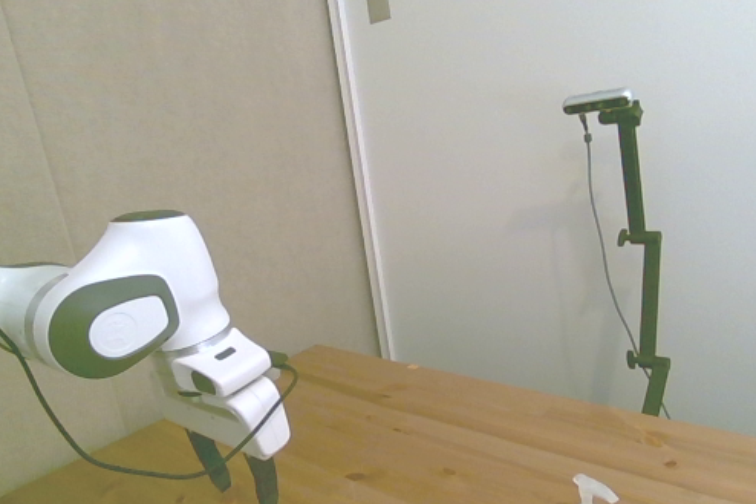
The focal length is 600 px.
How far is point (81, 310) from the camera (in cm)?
50.0
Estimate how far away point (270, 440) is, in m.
0.598
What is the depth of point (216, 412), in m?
0.629
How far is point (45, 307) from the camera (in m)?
0.511
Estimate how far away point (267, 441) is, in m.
0.595
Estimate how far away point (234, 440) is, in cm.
62.7
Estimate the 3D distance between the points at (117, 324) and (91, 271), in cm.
5.3
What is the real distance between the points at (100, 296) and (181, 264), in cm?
8.4
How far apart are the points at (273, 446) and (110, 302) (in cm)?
20.9
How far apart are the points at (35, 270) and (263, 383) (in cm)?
24.3
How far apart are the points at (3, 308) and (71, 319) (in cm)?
11.0
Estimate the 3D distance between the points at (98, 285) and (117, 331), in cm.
4.2
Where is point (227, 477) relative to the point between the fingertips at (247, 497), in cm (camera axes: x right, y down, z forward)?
-3.1, -1.5, 2.5
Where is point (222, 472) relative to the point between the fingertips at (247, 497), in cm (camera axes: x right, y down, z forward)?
-3.4, -2.3, 1.9
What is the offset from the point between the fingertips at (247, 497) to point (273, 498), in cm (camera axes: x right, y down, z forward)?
3.8, -1.0, -3.3
